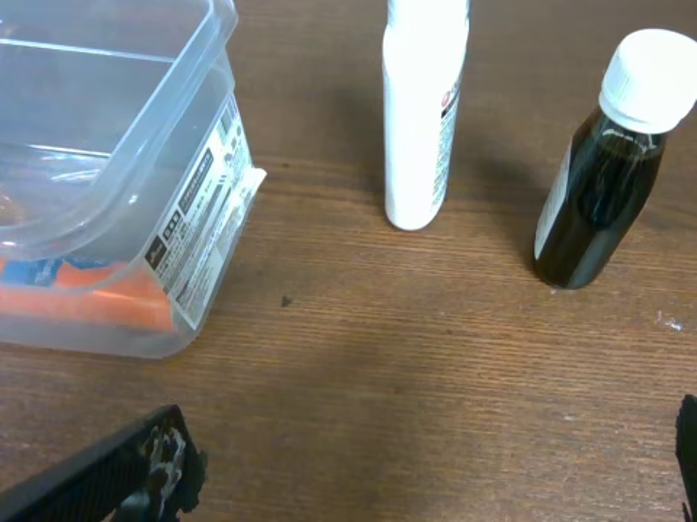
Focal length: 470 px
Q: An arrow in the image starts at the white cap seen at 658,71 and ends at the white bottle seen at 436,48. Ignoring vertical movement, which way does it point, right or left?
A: Left.
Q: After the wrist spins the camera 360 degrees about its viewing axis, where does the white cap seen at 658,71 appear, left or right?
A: Right.
